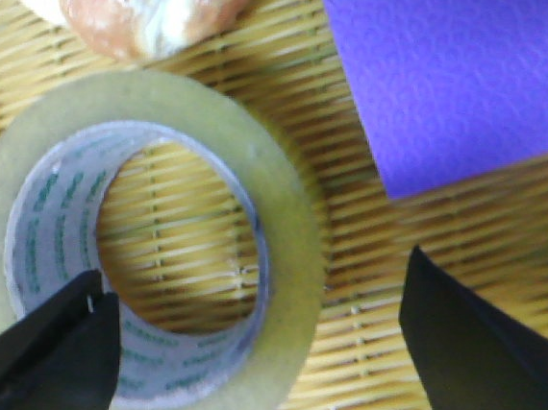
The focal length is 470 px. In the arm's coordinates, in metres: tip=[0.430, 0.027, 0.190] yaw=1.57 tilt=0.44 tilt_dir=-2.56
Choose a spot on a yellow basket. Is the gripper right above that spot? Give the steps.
Yellow basket: at (487, 227)
Where the gripper would land: (269, 290)
Gap right in the image ≈ 0.064 m
Gap up in the image ≈ 0.012 m
Image right, in the arm's axes = (cos(yaw), sin(yaw)) = (cos(1.57), sin(1.57)) = (0.001, 1.000)
Image up, in the arm's axes = (-sin(yaw), cos(yaw)) = (-1.000, 0.001)
Move = gap right × image right + gap up × image up = 0.064 × (0.001, 1.000) + 0.012 × (-1.000, 0.001) = (-0.012, 0.064) m
Target = tip + move = (0.430, 0.027) + (-0.012, 0.064) = (0.418, 0.091) m
Distance to move = √((-0.012)² + 0.064²) = 0.065 m
Lined up (within 0.02 m)? 0.065 ≥ 0.02, so no
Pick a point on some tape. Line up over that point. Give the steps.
Tape: at (39, 188)
Where the gripper would land: (269, 290)
Gap right in the image ≈ -0.071 m
Gap up in the image ≈ 0.028 m
Image right, in the arm's axes = (cos(yaw), sin(yaw)) = (cos(1.57), sin(1.57)) = (0.001, 1.000)
Image up, in the arm's axes = (-sin(yaw), cos(yaw)) = (-1.000, 0.001)
Move = gap right × image right + gap up × image up = -0.071 × (0.001, 1.000) + 0.028 × (-1.000, 0.001) = (-0.028, -0.071) m
Target = tip + move = (0.430, 0.027) + (-0.028, -0.071) = (0.402, -0.044) m
Distance to move = √((-0.028)² + (-0.071)²) = 0.076 m
Lined up before moving (within 0.02 m)? 0.076 ≥ 0.02, so no
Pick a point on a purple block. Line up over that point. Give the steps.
Purple block: at (445, 35)
Where the gripper would land: (269, 290)
Gap right in the image ≈ 0.044 m
Gap up in the image ≈ 0.061 m
Image right, in the arm's axes = (cos(yaw), sin(yaw)) = (cos(1.57), sin(1.57)) = (0.001, 1.000)
Image up, in the arm's axes = (-sin(yaw), cos(yaw)) = (-1.000, 0.001)
Move = gap right × image right + gap up × image up = 0.044 × (0.001, 1.000) + 0.061 × (-1.000, 0.001) = (-0.061, 0.044) m
Target = tip + move = (0.430, 0.027) + (-0.061, 0.044) = (0.369, 0.071) m
Distance to move = √((-0.061)² + 0.044²) = 0.075 m
Lined up before moving (within 0.02 m)? 0.075 ≥ 0.02, so no
